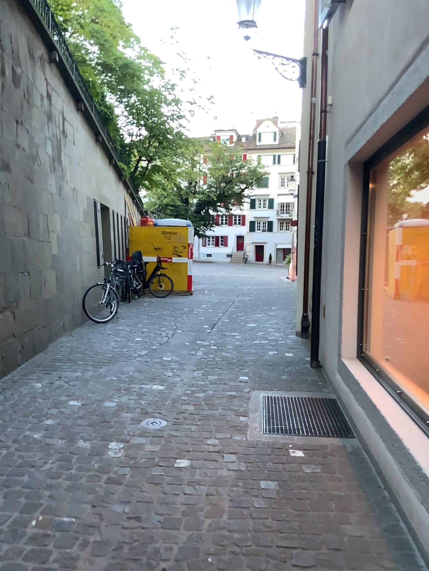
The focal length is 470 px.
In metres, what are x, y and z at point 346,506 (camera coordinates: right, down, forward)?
(0.67, 1.14, 2.38)

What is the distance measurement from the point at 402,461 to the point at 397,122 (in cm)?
177

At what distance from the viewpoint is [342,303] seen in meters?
4.17

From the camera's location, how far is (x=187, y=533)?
2174 mm

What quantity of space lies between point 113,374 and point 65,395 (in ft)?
2.52

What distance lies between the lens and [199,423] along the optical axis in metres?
3.54

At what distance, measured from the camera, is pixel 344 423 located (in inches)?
144

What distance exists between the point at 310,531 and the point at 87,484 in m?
1.21

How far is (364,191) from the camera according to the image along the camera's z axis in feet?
13.1

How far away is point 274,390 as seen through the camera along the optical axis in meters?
4.40

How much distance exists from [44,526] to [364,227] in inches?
126

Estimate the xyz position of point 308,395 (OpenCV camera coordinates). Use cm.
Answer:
(86, 105, 430)

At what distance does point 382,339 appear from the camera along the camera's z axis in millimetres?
3299

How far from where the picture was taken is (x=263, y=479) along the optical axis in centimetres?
268

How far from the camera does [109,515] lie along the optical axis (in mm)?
2307

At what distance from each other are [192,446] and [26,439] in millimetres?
1101

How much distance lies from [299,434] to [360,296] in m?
1.40

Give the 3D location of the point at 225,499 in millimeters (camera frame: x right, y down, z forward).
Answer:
(63, 1148, 2463)
